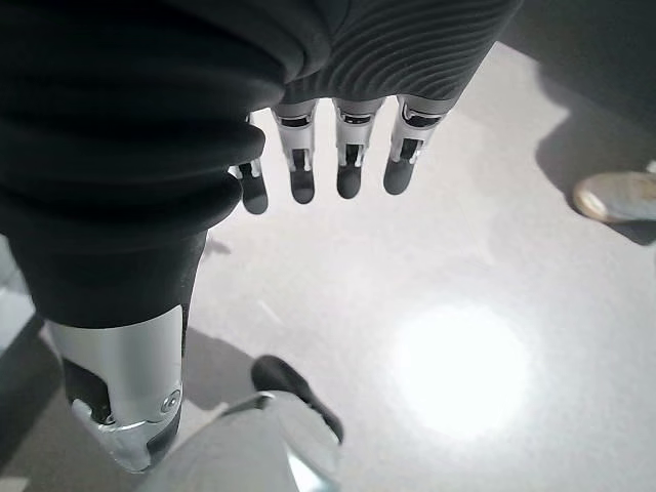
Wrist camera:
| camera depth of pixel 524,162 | 65.6 cm |
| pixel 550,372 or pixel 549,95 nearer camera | Pixel 550,372 |
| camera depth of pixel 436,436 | 54.7 cm |
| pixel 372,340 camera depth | 58.8 cm |
